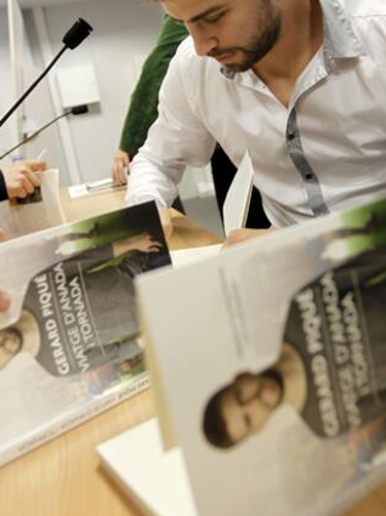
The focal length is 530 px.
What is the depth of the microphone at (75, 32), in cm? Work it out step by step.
Opposite edges: (64, 46), (88, 22)
Real span across the line of sight ≈ 5.5 cm
Apparent span = √((88 − 64)² + (46 − 22)²) = 34 px
Distance from the camera = focal length × real span / apparent span = 530 × 5.5 / 34 = 85.7 cm
